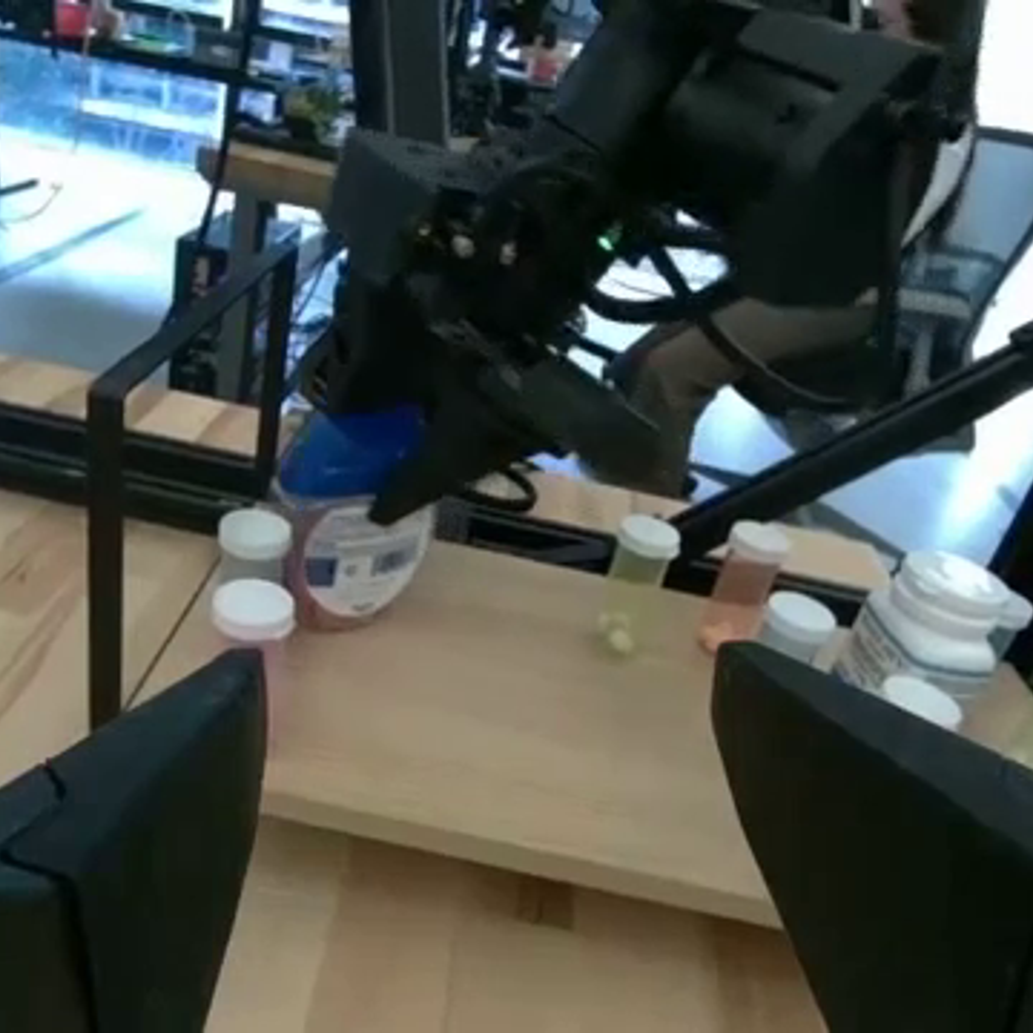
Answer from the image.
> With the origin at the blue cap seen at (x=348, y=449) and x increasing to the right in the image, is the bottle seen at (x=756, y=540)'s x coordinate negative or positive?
positive
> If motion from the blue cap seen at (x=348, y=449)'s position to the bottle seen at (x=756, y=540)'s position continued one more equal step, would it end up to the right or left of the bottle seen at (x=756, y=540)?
right
